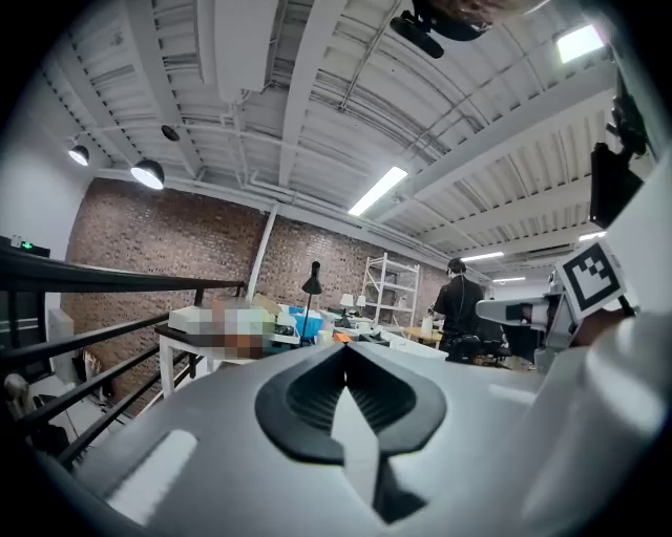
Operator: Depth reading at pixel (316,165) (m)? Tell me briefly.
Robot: Approximately 2.26 m.
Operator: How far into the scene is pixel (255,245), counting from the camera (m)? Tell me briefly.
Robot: Around 2.67 m.
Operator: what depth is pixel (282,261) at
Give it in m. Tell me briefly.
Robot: The depth is 2.81 m.
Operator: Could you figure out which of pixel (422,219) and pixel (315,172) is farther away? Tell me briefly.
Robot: Pixel (422,219) is farther.
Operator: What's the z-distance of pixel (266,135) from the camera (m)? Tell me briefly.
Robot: About 1.70 m.
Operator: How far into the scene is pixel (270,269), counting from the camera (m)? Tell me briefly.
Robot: Pixel (270,269) sits about 2.71 m away.
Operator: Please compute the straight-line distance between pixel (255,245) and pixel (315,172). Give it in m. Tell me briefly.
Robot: I get 1.66 m.
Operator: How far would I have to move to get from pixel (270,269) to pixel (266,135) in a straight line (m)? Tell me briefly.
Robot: My estimate is 2.11 m.
